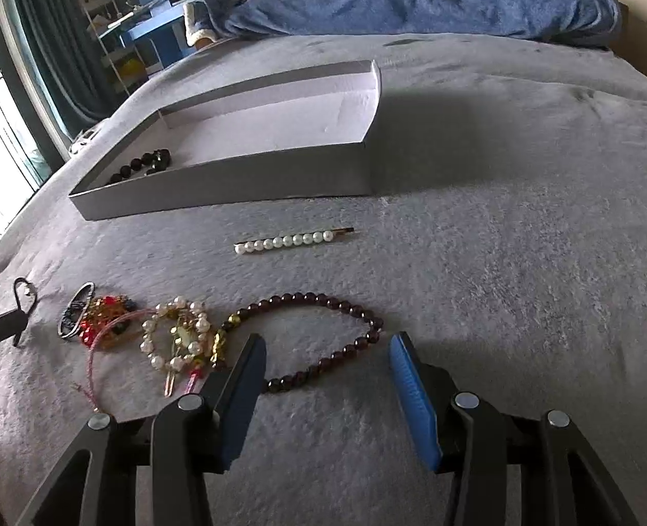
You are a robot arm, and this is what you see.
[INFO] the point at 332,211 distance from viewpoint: 186 millimeters
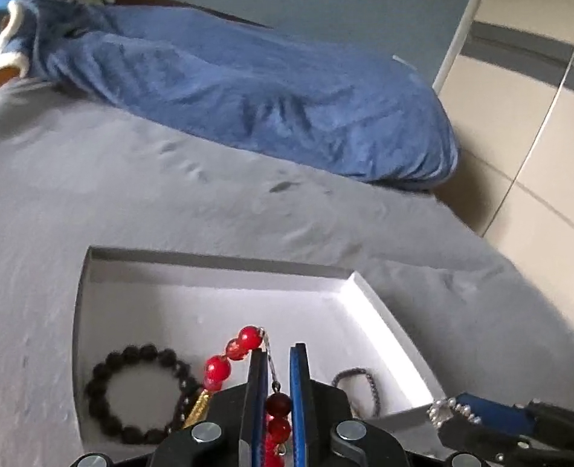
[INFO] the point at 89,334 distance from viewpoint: 252 millimeters
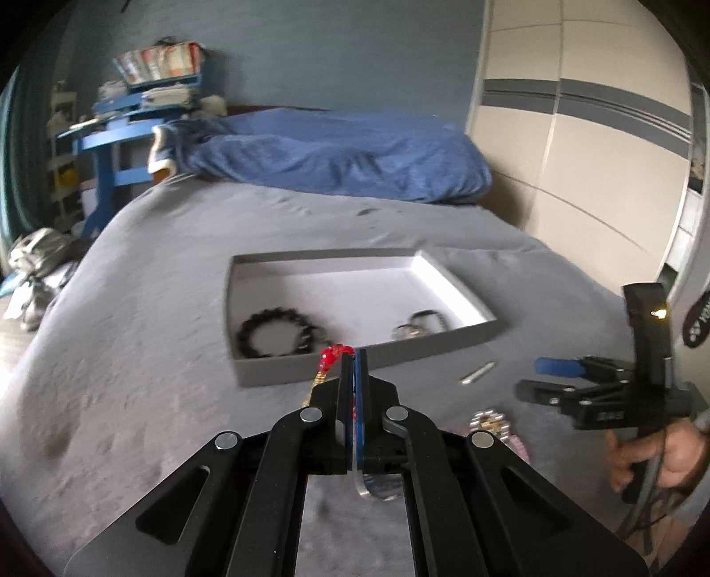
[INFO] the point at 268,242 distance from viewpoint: 472 millimeters
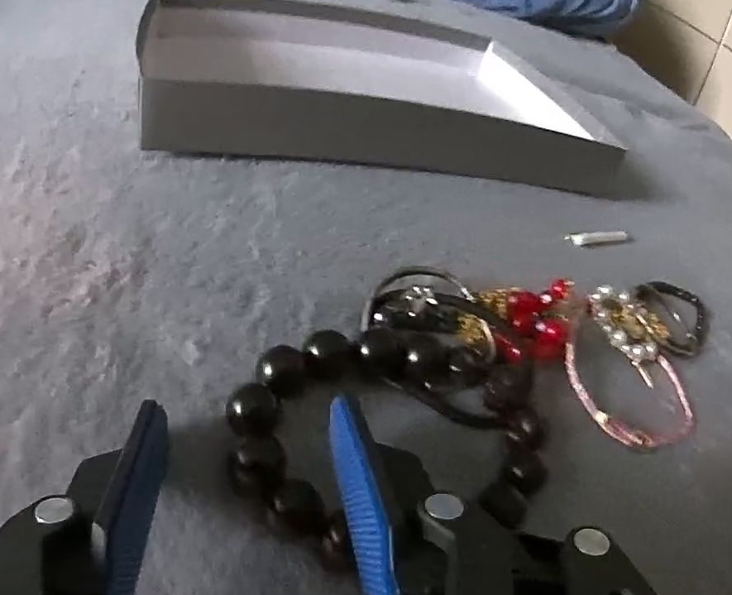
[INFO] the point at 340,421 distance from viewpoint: 115 millimeters
